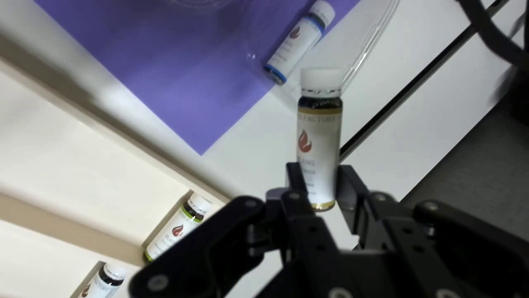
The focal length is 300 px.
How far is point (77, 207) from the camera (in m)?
0.248
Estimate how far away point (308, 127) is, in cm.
15.6
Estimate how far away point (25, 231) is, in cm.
22.0
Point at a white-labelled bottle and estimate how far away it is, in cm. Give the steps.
Pixel: (186, 219)
Edges: (147, 259), (205, 199)
Span in pixels = sqrt((205 - 147)^2 + (259 - 199)^2) = 83 px
True span: about 7.6 cm
Distance = focal length * true span / span in pixels = 300 * 7.6 / 83 = 27.5 cm
